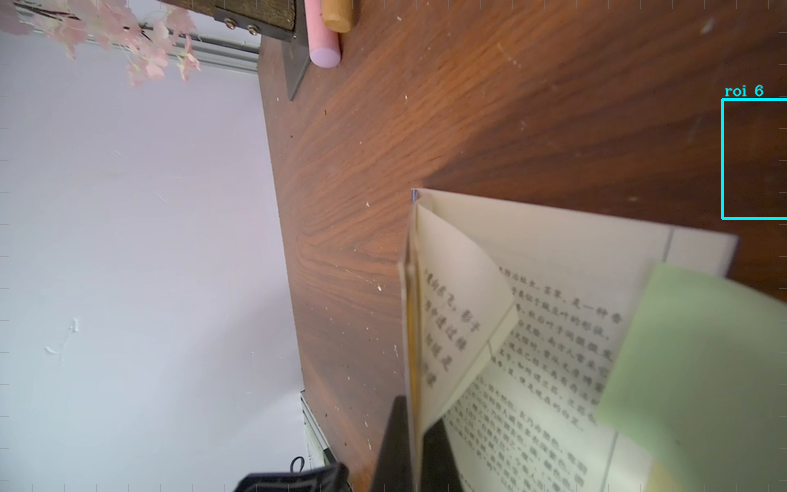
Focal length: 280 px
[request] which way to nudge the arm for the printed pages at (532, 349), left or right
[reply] right
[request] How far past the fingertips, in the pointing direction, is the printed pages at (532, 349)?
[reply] ~0.9 inches
